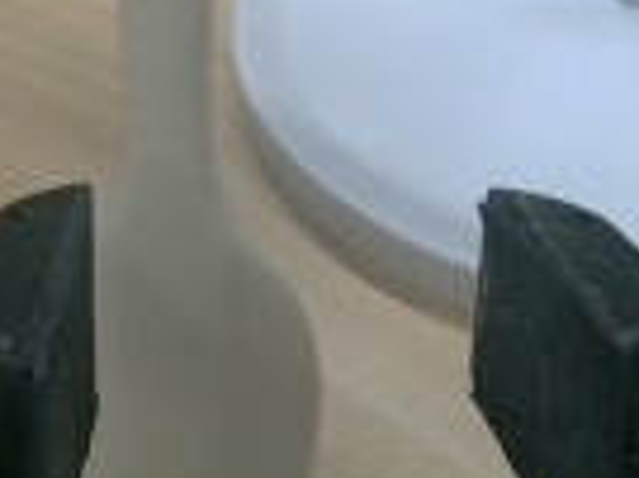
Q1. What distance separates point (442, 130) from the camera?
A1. 234 mm

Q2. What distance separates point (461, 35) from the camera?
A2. 256 mm

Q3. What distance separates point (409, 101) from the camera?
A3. 241 mm

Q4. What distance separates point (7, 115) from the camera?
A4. 266 mm

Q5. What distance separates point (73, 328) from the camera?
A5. 85 mm

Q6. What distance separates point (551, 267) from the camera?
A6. 88 mm

